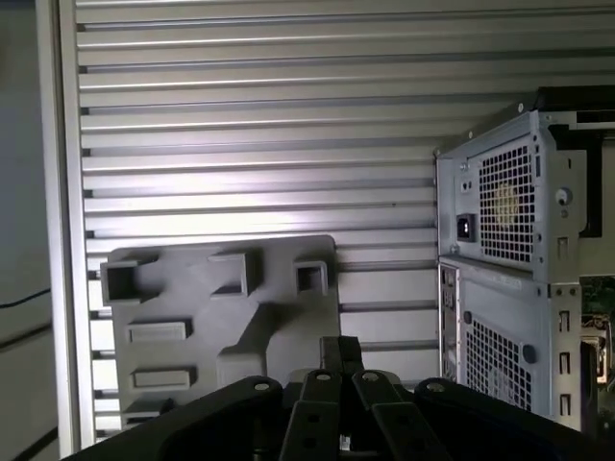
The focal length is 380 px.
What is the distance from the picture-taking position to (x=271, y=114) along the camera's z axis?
361mm

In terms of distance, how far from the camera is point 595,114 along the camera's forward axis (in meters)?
0.197

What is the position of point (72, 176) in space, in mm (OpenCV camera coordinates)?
(-230, -57, 367)

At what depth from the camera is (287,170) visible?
36.3 centimetres

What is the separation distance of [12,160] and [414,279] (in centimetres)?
130.0

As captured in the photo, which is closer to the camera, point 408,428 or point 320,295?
point 408,428

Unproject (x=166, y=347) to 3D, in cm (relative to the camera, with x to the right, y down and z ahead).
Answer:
(-13.5, 10.8, 36.2)

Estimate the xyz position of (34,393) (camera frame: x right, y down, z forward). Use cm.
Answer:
(-86.8, 50.3, 118.9)

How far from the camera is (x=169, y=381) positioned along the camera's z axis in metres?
0.357

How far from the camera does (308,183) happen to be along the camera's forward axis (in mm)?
363

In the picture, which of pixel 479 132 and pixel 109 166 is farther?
pixel 109 166

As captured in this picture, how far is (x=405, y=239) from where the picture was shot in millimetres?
364

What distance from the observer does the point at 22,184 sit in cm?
115.1

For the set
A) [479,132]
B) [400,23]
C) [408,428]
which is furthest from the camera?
[400,23]

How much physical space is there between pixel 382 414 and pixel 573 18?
42.7 centimetres

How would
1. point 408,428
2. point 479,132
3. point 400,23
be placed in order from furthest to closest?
point 400,23 → point 479,132 → point 408,428

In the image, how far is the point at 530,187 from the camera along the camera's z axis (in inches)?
9.01

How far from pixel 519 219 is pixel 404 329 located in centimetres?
16.7

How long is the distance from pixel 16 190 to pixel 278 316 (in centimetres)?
119.1

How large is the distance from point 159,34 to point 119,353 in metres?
0.309

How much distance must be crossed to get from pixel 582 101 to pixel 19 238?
1417mm

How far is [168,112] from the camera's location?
1.189 feet

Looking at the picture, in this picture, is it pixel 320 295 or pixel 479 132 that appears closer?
pixel 479 132
